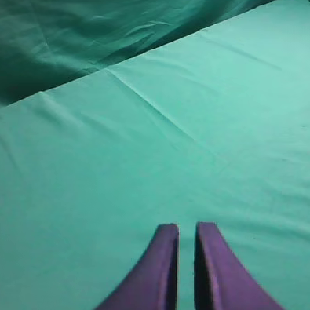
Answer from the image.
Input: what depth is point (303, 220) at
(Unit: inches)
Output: approximately 16.1 inches
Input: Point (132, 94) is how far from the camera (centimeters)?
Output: approximately 65.7 centimeters
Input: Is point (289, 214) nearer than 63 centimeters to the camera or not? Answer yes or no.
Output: yes
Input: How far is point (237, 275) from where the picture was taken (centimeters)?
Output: approximately 8.6 centimeters
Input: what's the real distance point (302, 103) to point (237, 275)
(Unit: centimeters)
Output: approximately 53.4 centimeters
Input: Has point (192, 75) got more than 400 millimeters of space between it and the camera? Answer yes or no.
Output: yes
